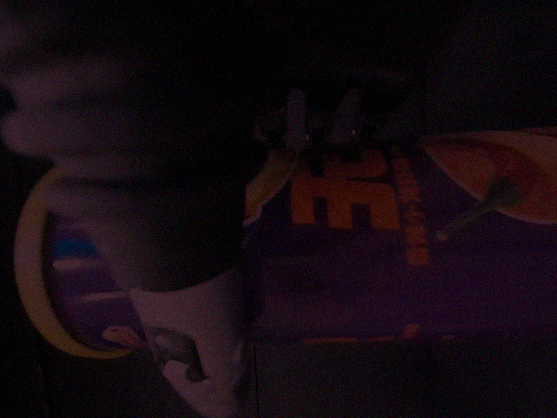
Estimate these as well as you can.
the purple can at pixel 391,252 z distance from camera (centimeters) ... 7.7
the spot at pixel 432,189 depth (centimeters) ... 7.9
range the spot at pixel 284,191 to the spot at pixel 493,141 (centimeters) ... 7.0
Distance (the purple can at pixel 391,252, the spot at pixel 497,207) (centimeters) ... 3.3
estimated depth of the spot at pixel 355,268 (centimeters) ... 7.7
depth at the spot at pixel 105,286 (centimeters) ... 8.4
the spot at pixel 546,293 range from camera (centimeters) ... 7.4
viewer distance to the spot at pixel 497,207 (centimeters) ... 7.6
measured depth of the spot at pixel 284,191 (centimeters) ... 8.1
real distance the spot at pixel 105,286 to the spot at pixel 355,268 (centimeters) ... 7.8
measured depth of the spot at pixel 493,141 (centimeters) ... 8.4
